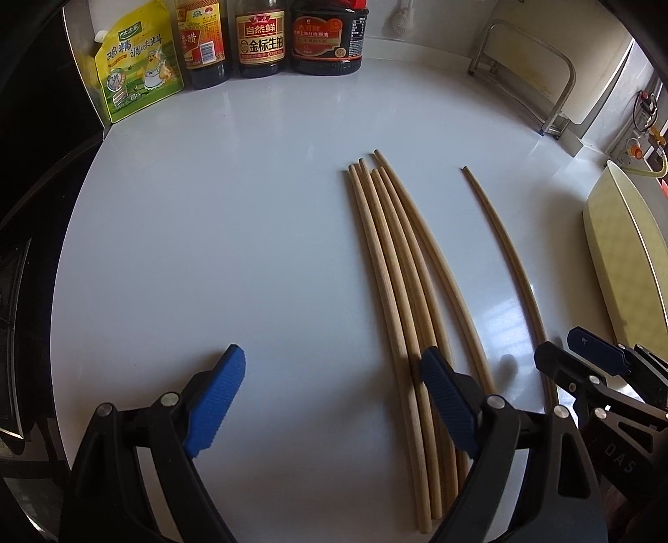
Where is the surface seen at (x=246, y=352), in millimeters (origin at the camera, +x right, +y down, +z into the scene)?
(-43, 37, 120)

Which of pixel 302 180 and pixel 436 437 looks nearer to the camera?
pixel 436 437

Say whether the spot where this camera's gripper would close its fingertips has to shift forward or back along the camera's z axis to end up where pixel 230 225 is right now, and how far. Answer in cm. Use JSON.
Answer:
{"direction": "forward", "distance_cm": 1.9}

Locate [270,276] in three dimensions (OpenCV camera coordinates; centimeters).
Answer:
(-3.4, -0.2, 13.7)

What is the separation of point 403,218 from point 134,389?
195 millimetres

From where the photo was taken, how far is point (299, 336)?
0.125 metres

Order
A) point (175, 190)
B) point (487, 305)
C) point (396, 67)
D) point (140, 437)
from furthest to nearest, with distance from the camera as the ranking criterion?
point (396, 67), point (175, 190), point (487, 305), point (140, 437)

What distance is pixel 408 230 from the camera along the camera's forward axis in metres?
0.152

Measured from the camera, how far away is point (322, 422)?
109mm

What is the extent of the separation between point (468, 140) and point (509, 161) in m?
0.055

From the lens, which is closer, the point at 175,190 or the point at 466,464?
the point at 466,464

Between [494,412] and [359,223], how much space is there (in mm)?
127

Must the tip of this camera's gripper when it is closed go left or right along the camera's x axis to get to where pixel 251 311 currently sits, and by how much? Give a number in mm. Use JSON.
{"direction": "left", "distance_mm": 43}

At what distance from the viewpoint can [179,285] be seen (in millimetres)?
131

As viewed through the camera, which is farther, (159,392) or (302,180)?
(302,180)

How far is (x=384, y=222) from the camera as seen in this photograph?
15.4cm

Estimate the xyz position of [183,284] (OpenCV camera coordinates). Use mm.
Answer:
(-88, 3, 131)

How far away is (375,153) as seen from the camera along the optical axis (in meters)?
0.183

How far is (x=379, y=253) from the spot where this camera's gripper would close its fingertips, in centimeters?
5.8

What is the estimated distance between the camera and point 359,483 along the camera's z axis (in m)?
0.096

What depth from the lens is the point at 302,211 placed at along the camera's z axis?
0.157 meters

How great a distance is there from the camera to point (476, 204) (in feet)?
0.573

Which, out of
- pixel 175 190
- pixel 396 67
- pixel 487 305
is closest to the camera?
pixel 487 305

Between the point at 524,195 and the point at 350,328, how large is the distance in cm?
22.0

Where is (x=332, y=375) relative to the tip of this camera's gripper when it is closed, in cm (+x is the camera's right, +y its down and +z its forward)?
(0.0, 1.2, -1.2)

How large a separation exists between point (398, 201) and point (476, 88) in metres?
0.400

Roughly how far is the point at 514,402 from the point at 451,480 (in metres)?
0.061
